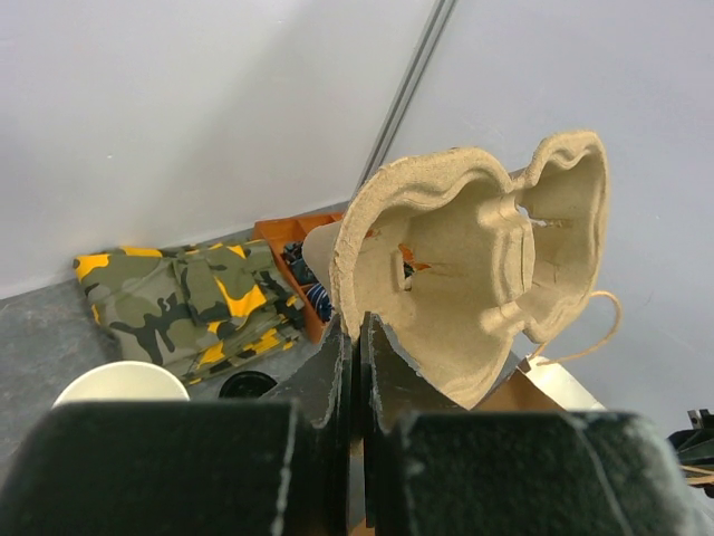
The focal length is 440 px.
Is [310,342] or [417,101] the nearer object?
[310,342]

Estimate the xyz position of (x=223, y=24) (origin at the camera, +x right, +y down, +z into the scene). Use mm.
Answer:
(-185, -324, 572)

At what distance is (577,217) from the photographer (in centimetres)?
24.8

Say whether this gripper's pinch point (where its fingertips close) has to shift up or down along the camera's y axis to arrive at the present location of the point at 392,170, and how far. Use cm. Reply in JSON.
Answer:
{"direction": "up", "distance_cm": 4.7}

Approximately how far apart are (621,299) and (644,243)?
4.31 inches

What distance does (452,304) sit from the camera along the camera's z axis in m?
0.20

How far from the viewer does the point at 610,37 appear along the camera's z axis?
0.67m

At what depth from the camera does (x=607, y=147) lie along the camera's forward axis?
72.2cm

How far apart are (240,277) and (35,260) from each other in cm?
28.6

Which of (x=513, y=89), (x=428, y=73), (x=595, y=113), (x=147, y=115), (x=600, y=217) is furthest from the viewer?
(x=428, y=73)

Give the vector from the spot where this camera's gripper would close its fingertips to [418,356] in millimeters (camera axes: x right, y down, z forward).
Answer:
(25, 19, 38)

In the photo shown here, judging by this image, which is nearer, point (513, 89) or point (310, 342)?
point (310, 342)

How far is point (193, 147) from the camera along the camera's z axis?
0.67 meters

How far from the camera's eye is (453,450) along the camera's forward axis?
0.104 feet

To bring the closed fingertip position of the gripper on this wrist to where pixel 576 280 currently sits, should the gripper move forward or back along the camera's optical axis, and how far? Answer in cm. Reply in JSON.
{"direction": "forward", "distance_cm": 10.2}

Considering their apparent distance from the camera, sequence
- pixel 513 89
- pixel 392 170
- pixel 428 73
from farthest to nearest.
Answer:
pixel 428 73
pixel 513 89
pixel 392 170

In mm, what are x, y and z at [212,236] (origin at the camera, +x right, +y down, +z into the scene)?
(-290, -64, 838)

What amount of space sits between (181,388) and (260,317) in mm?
360

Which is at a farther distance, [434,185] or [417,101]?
[417,101]

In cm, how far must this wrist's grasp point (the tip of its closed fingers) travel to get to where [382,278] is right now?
4.4

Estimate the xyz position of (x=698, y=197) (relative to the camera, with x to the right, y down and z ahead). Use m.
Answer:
(0.510, -0.110, 0.658)

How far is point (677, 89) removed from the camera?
63.7 cm

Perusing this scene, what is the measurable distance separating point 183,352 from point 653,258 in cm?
75.5

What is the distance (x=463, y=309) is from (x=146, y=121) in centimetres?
56.4

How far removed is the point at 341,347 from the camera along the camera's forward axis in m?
0.11

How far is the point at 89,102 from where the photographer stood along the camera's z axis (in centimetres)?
52.3

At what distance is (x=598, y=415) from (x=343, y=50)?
81.5 centimetres
